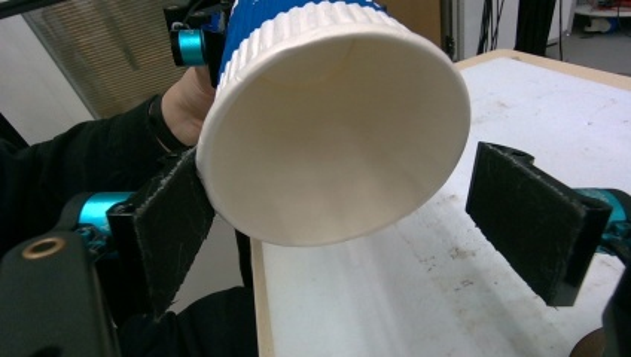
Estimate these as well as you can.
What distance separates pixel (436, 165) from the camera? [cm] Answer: 10.4 centimetres from the camera.
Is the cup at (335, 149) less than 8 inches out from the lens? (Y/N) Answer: Y
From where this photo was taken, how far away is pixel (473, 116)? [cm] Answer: Maybe 47.1 centimetres.
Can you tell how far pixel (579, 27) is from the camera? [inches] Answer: Estimated at 97.3 inches.
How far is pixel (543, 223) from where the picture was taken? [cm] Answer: Close to 7.4 centimetres.
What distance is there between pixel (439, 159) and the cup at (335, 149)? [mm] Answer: Just about 44 millimetres.
